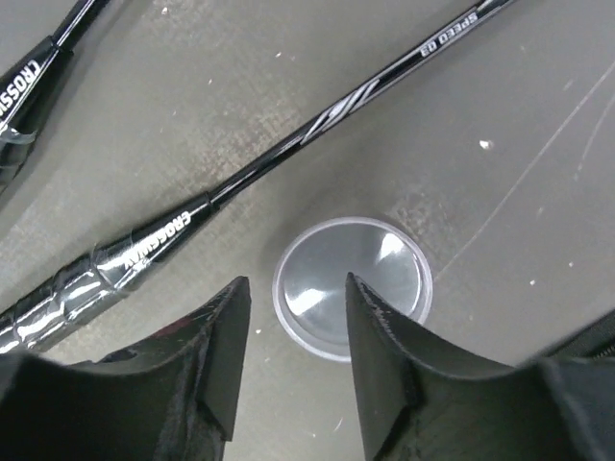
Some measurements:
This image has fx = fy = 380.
- Which is nearer to the camera, would you say: point 484,26 or point 177,292? Use a full sentence.
- Measured from the camera, the closer of point 484,26 and point 177,292 is point 484,26.
- How far away does point 254,118 sit from the point where this was shot in cm? Use a full sentence.
- Measured from the camera, point 254,118 is 15 cm away.
- closer to camera: point 453,385 or point 220,235? Use a full sentence.
- Between point 453,385 and point 220,235, the lens is nearest to point 453,385.
- Straight-line distance, point 254,118 to point 453,385 in cm? Use a full sentence.
- The 3D distance between point 254,118 and point 453,385 comes to 12 cm.
- From this vantage point, how far off is point 11,158 in cm? Use a full sentence.
- Point 11,158 sits 14 cm from the camera.
- How far from the camera would you say point 363,134 is in cm? Use a full sentence.
- In this image, the depth of point 363,134 is roughly 14 cm.
- Length of the straight line joining point 11,158 and point 363,134 in cm? Use a full sentence.
- The actual distance between point 11,158 and point 363,134 is close to 14 cm.
